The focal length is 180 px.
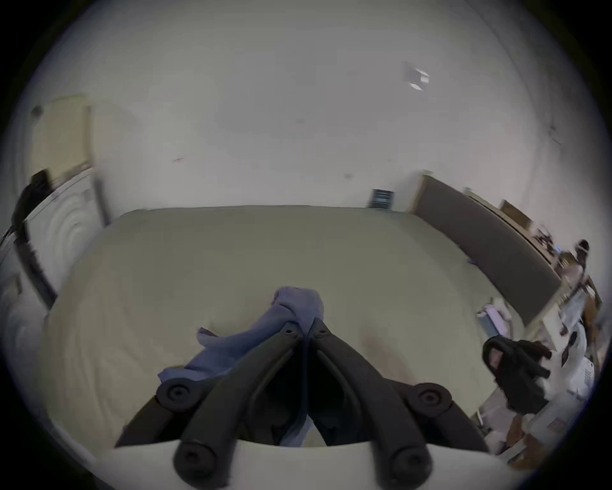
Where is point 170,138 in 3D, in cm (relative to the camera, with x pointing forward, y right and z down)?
(64.9, -70.1, -55.1)

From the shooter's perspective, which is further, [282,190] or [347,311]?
[282,190]

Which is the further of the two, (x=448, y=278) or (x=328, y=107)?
(x=328, y=107)

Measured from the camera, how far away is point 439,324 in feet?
1.422

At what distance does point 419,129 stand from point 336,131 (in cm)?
62.9

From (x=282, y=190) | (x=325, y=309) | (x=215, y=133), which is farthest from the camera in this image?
(x=282, y=190)

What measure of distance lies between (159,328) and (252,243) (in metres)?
0.427

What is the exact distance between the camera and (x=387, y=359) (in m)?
0.350

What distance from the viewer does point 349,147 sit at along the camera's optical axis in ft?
3.015

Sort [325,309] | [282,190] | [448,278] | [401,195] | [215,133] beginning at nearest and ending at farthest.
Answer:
1. [325,309]
2. [448,278]
3. [215,133]
4. [282,190]
5. [401,195]

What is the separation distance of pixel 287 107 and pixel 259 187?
0.455 meters

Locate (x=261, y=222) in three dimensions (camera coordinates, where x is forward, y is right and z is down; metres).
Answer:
(0.796, -0.204, -0.104)

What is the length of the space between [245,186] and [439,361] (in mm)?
1104

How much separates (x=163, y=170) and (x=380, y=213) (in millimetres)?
1319

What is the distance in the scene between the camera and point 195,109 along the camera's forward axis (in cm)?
60.7

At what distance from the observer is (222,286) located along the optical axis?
0.467 meters

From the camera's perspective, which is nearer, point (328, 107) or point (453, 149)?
point (328, 107)

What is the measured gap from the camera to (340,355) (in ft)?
0.241

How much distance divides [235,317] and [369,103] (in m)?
1.170

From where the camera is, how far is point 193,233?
65.9cm

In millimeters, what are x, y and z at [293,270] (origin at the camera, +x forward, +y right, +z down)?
(566, -42, 77)

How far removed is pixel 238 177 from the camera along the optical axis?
2.883 feet

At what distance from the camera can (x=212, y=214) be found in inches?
32.21
